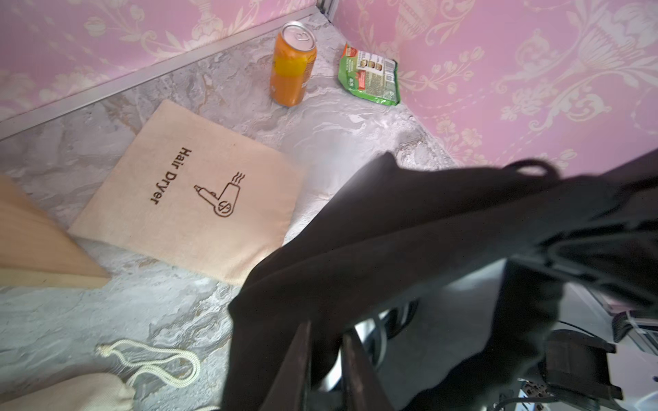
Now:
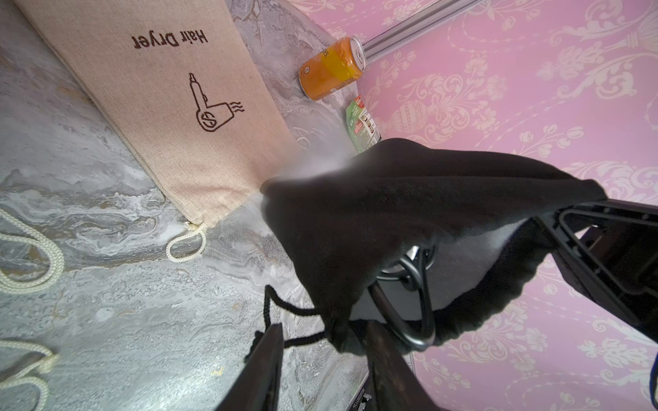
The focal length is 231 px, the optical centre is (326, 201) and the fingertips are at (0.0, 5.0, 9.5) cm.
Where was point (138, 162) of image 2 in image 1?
[199, 274]
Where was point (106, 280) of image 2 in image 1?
[224, 355]
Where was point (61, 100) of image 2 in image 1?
[144, 271]
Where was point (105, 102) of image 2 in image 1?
[161, 257]
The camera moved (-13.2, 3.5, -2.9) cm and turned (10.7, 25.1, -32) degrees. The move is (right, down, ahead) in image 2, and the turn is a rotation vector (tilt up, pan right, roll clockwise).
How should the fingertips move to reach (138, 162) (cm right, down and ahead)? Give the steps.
Match in image 1: (199, 274)
Lens distortion: small
With the camera's turn undone = (199, 274) rotated by (-10.7, -25.1, 32) degrees = (-60, 207)
Parallax in x = -60 - 138 = -198 px
Pixels from centre = -60 - 326 = -386 px
Depth = (focal length * move right - pixels from centre * move ahead) / parallax = (231 * (-13.2) - (-386) * (-2.9)) / (-198) = (-3049.2 - 1119.4) / (-198) = -4168.6 / (-198) = 21.1 cm
Right of the camera: about -17.2 cm
Down from the camera: about -3.4 cm
From the fingertips = (right, down, depth) - fingertips = (-17.2, -3.4, 21.1) - (0.0, 5.0, 9.5) = (-17.2, -8.4, 11.6) cm
Between the fingers? no
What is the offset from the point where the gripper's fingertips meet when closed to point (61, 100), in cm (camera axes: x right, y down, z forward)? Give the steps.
Match in image 1: (144, 271)
Lens distortion: small
With the camera's turn undone = (144, 271) rotated by (-10.7, -25.1, 32) degrees = (-194, 146)
Parallax in x = -194 - 61 = -255 px
Pixels from centre = -194 - 326 = -520 px
Depth = (focal length * move right - pixels from centre * move ahead) / parallax = (231 * (-13.2) - (-520) * (-2.9)) / (-255) = (-3049.2 - 1508) / (-255) = -4557.2 / (-255) = 17.9 cm
Right of the camera: about -20.6 cm
Down from the camera: about -7.4 cm
From the fingertips = (right, down, depth) - fingertips = (-20.6, -7.4, 17.9) - (0.0, 5.0, 9.5) = (-20.6, -12.4, 8.4) cm
Between the fingers? no
